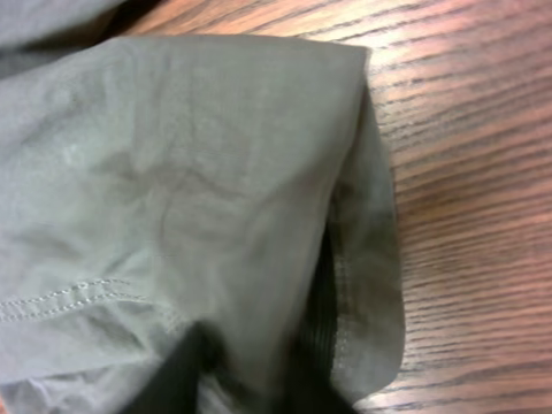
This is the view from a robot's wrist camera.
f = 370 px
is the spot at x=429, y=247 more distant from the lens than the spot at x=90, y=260 no
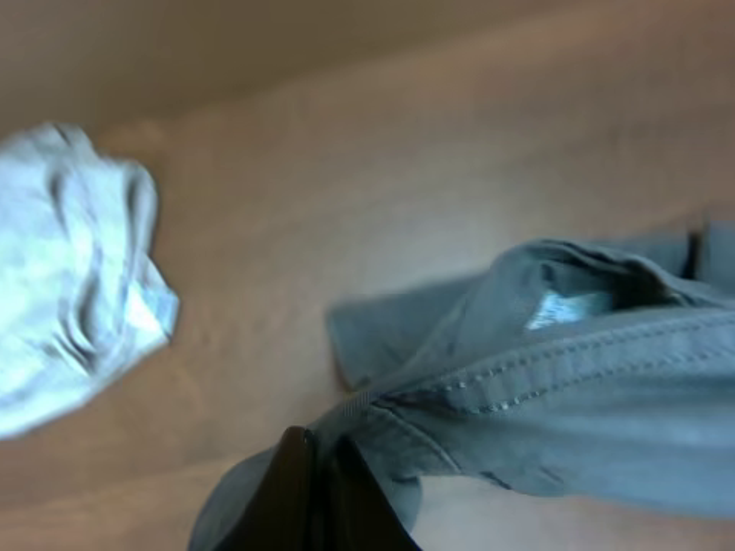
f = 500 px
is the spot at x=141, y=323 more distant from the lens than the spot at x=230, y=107 no
